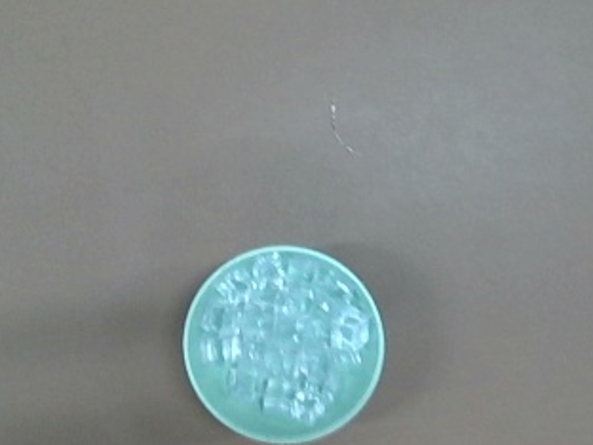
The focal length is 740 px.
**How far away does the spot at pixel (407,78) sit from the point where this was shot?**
535 mm.

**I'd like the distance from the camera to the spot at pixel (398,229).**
537 mm.

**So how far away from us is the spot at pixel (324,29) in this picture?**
537 mm.

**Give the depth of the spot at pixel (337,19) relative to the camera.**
537 mm.

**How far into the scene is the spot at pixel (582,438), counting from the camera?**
533 mm.

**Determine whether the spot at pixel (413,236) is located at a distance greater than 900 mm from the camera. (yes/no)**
No.

